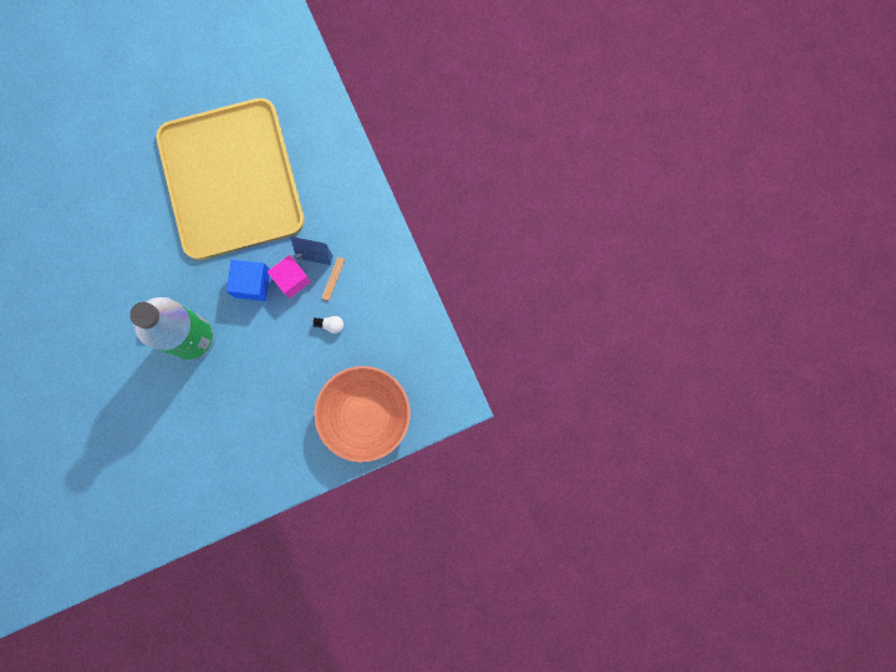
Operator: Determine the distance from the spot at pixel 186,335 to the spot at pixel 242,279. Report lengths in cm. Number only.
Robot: 12.5
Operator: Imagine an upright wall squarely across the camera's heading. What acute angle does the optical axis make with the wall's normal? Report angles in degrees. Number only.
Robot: 82
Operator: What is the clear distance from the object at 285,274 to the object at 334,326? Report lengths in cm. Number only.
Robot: 4.5
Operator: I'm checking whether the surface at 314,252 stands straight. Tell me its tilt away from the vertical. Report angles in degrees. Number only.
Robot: 12
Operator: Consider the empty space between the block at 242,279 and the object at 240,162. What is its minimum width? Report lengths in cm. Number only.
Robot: 2.3
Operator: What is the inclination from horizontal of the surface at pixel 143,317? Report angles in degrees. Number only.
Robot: 1
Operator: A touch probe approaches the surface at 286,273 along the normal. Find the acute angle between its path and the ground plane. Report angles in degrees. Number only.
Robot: 90
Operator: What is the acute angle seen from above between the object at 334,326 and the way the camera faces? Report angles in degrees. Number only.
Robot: 84
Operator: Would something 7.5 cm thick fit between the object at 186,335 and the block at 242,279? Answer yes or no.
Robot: no
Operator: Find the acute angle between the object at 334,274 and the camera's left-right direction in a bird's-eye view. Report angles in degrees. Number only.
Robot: 70
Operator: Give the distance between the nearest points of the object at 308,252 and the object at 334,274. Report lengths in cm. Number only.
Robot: 0.6
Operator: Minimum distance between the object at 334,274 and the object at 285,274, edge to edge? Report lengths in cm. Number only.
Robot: 2.3
